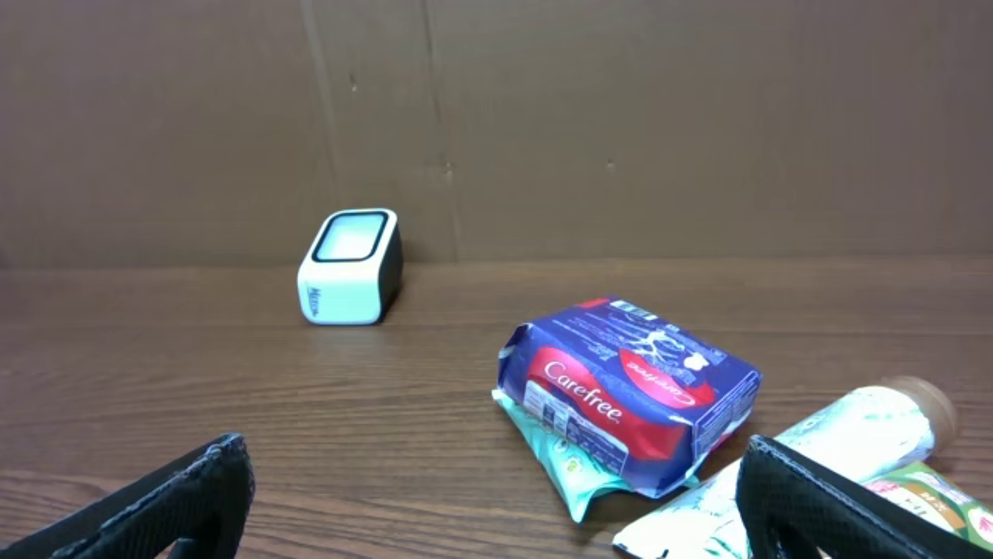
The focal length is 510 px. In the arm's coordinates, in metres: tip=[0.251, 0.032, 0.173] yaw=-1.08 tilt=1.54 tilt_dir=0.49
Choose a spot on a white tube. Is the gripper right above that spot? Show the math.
White tube: pixel (823, 440)
Going straight down, the gripper lands: below the image
Offset right in the image ≈ 0.172 m
Offset up in the image ≈ 0.143 m
Image right, in the arm's axes = (cos(yaw), sin(yaw)) = (cos(-1.08), sin(-1.08)) = (0.471, -0.882)
Image up, in the arm's axes = (-sin(yaw), cos(yaw)) = (0.882, 0.471)
Move = offset right × image right + offset up × image up = 0.172 × (0.471, -0.882) + 0.143 × (0.882, 0.471) = (0.207, -0.084) m
New position = tip + move = (0.251, 0.032) + (0.207, -0.084) = (0.458, -0.052) m
Length of the move = √(0.207² + (-0.084)²) = 0.223 m
Lined up (within 0.02 m)? 0.223 ≥ 0.02, so no
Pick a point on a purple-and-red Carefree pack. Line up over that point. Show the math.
Purple-and-red Carefree pack: pixel (629, 382)
Going straight down, the gripper lands: below the image
Offset right in the image ≈ 0.065 m
Offset up in the image ≈ 0.153 m
Image right, in the arm's axes = (cos(yaw), sin(yaw)) = (cos(-1.08), sin(-1.08)) = (0.471, -0.882)
Image up, in the arm's axes = (-sin(yaw), cos(yaw)) = (0.882, 0.471)
Move = offset right × image right + offset up × image up = 0.065 × (0.471, -0.882) + 0.153 × (0.882, 0.471) = (0.166, 0.015) m
New position = tip + move = (0.251, 0.032) + (0.166, 0.015) = (0.417, 0.047) m
Length of the move = √(0.166² + 0.015²) = 0.167 m
Lined up to begin with (within 0.02 m)? 0.167 ≥ 0.02, so no
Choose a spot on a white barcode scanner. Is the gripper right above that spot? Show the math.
White barcode scanner: pixel (352, 264)
Going straight down, the gripper lands: below the image
Offset right in the image ≈ -0.159 m
Offset up in the image ≈ 0.400 m
Image right, in the arm's axes = (cos(yaw), sin(yaw)) = (cos(-1.08), sin(-1.08)) = (0.471, -0.882)
Image up, in the arm's axes = (-sin(yaw), cos(yaw)) = (0.882, 0.471)
Move = offset right × image right + offset up × image up = -0.159 × (0.471, -0.882) + 0.400 × (0.882, 0.471) = (0.278, 0.329) m
New position = tip + move = (0.251, 0.032) + (0.278, 0.329) = (0.529, 0.361) m
Length of the move = √(0.278² + 0.329²) = 0.431 m
Lined up (within 0.02 m)? 0.431 ≥ 0.02, so no
